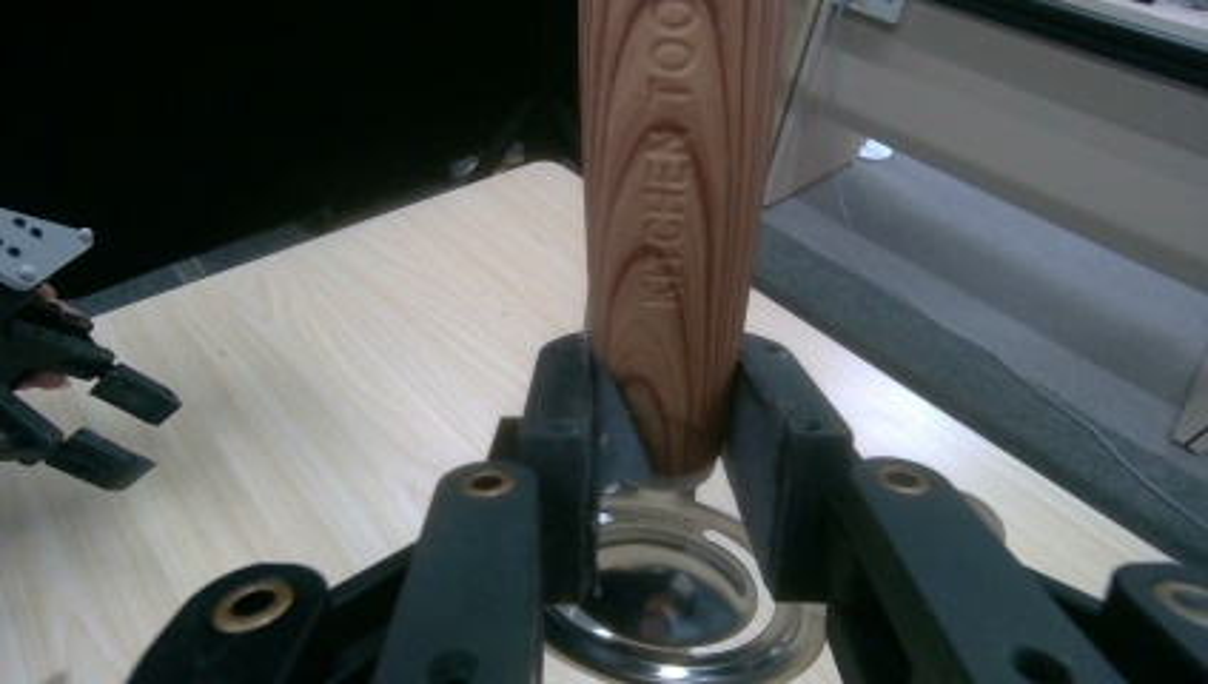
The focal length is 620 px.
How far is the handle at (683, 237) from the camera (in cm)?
8.5
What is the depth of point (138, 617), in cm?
32.9
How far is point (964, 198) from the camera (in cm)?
224.7
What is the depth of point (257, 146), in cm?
110.4
